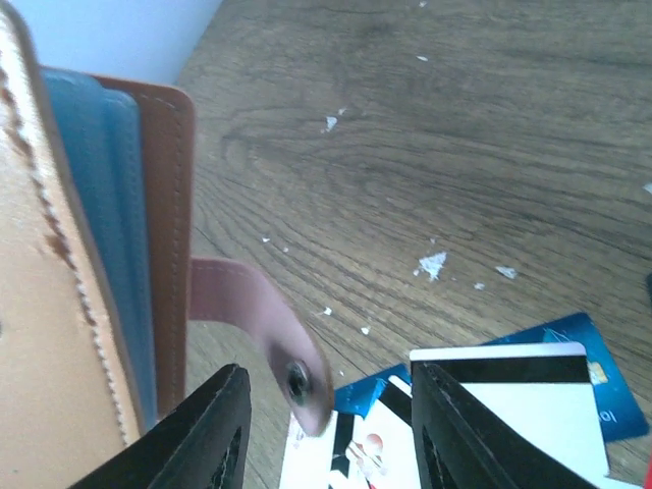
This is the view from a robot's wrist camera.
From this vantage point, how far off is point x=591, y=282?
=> Estimated at 188 mm.
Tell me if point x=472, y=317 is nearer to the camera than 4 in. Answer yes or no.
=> no
